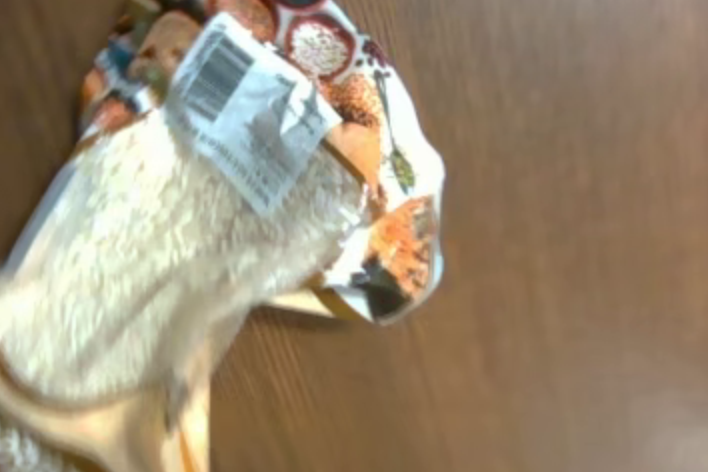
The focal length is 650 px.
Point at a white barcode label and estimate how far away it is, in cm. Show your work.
Location: (249, 111)
Opposite edges: (181, 64), (307, 165)
Apparent span = √((307 − 181)² + (165 − 64)²) = 161 px
True span ≈ 4.8 cm
Distance from the camera = focal length × true span ÷ apparent span = 650 × 4.8 ÷ 161 = 19.4 cm
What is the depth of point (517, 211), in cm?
23.2
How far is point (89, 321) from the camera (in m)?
0.20
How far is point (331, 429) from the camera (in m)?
0.25
